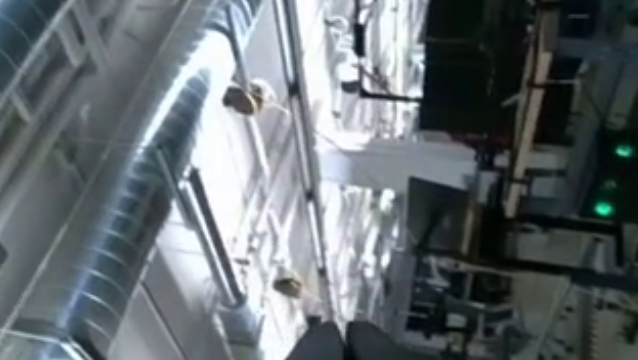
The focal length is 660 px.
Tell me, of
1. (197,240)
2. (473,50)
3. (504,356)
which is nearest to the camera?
(473,50)

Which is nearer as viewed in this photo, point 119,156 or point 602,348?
point 119,156

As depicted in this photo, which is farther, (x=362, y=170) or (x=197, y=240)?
(x=362, y=170)

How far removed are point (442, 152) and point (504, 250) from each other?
0.857m

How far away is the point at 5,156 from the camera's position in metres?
3.006

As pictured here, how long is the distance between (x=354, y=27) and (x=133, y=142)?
2308mm

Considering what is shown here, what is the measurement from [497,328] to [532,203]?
1192 mm

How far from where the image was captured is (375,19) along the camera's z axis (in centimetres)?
519.8

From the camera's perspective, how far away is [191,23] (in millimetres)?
3964

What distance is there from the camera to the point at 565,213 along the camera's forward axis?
426.3 centimetres

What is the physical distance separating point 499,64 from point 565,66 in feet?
1.575

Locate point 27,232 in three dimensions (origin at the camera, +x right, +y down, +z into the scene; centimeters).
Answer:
(-139.5, 25.0, 309.8)

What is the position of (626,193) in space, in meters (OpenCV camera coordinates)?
(1.707, 0.081, 3.778)

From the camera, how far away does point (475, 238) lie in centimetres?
470.1

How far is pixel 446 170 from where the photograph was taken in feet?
16.537

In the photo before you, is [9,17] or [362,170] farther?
[362,170]

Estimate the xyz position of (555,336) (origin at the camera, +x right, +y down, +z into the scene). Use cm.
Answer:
(190.0, 126.8, 535.5)

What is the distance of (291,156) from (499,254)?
5.842 ft

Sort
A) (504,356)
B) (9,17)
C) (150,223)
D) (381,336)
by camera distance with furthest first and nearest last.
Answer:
(504,356) → (150,223) → (9,17) → (381,336)

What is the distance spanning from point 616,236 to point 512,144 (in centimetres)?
108.5

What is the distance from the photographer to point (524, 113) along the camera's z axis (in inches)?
158.65

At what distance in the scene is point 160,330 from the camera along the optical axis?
15.329 feet

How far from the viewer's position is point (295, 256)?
5.766 meters
